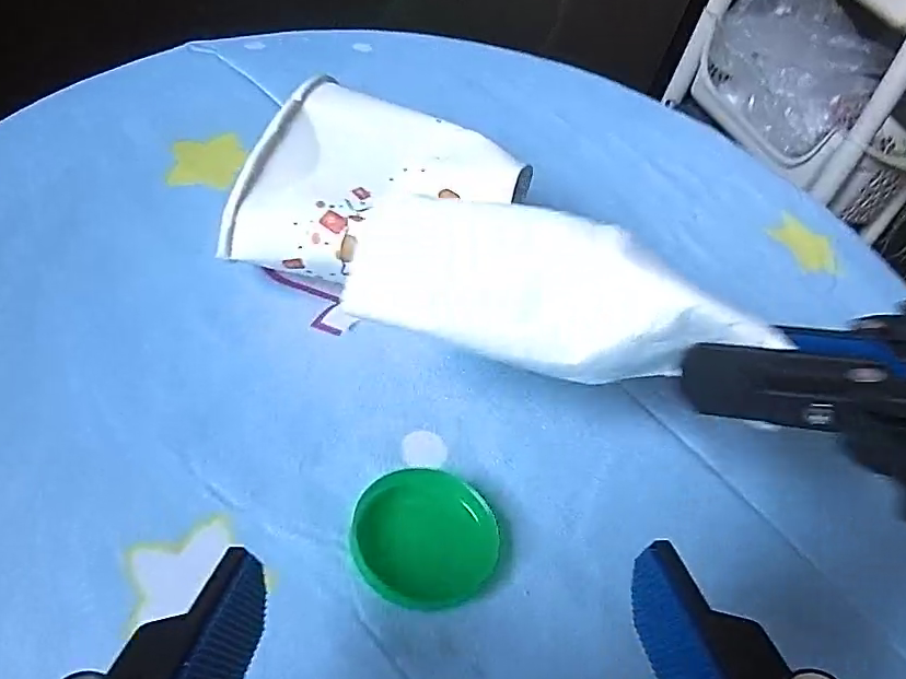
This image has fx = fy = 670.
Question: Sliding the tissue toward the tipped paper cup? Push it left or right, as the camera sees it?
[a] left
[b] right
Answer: a

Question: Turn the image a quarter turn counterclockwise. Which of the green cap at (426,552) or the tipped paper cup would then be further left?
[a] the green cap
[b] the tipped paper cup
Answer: b

